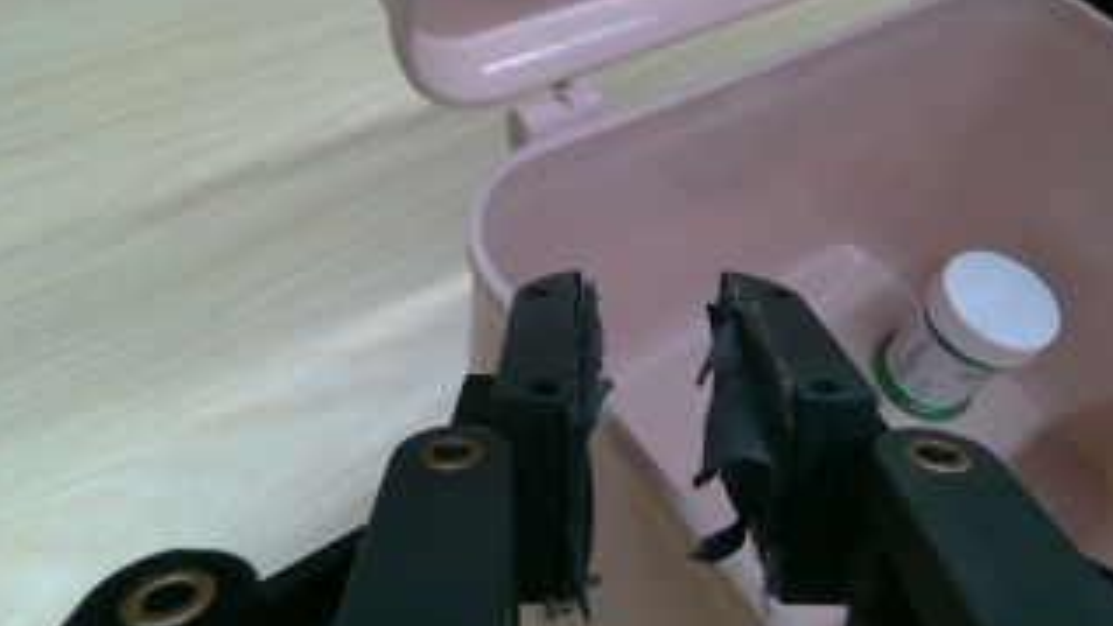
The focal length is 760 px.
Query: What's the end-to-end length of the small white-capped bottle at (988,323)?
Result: roughly 2.6 inches
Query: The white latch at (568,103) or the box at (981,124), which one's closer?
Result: the white latch
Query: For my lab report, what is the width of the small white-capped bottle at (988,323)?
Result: roughly 1.3 inches
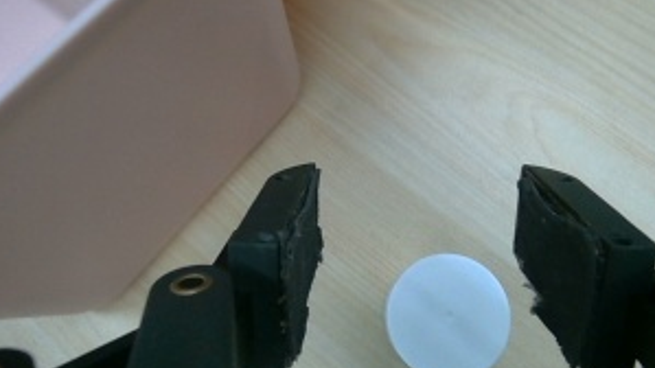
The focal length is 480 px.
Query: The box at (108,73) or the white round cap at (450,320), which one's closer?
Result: the box
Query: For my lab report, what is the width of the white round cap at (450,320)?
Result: roughly 1.5 inches
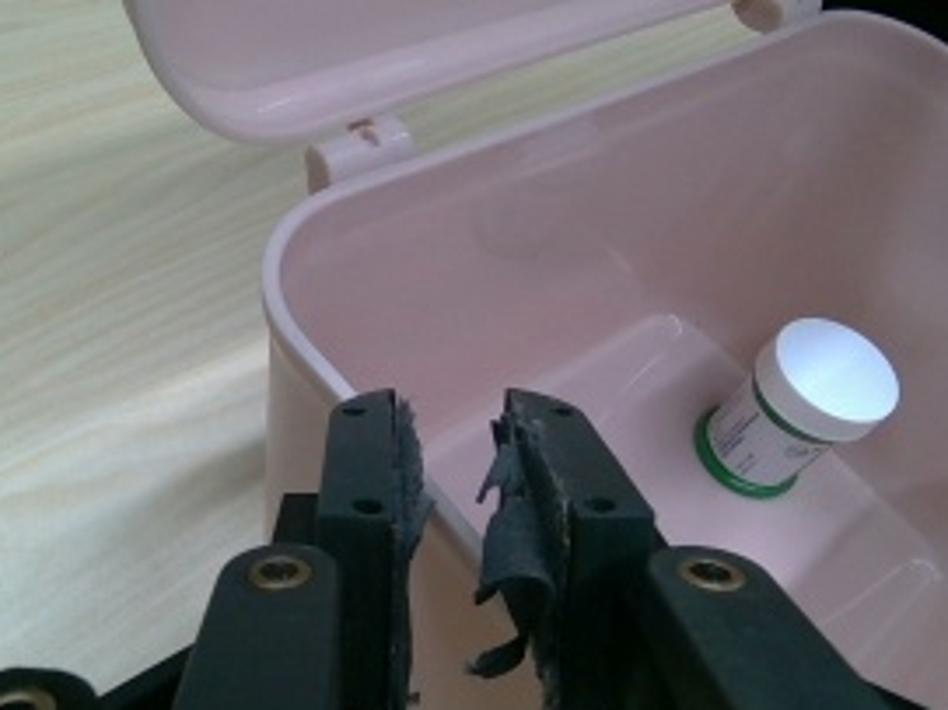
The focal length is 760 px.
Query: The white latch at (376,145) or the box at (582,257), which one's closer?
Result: the white latch
